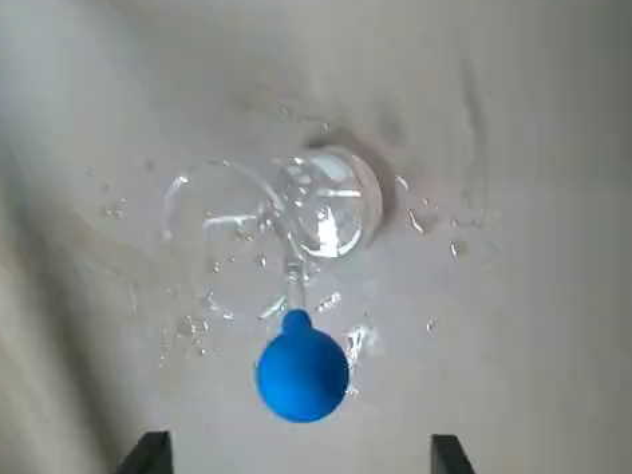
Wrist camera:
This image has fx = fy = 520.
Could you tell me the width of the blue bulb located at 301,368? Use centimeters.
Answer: 3.1
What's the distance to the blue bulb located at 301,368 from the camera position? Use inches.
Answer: 6.8
